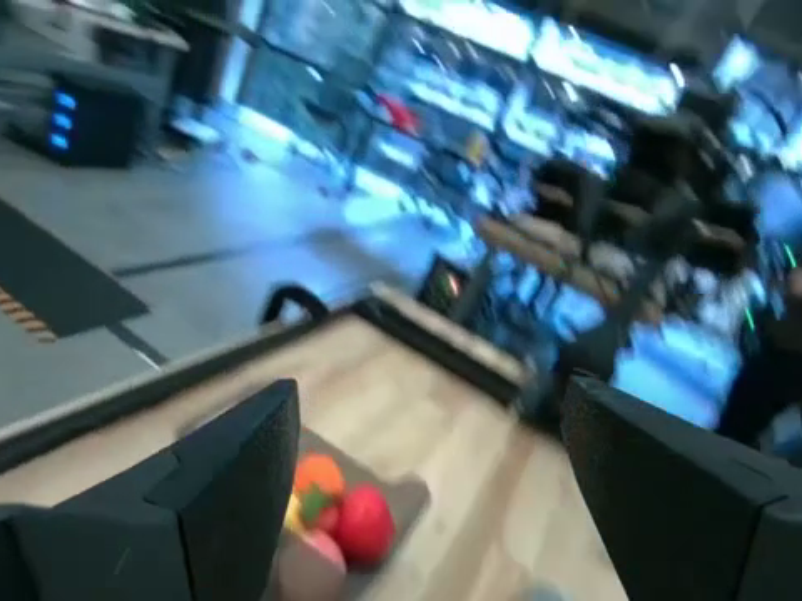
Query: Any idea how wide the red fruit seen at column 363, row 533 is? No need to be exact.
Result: The real-world width of the red fruit seen at column 363, row 533 is close to 5 cm.
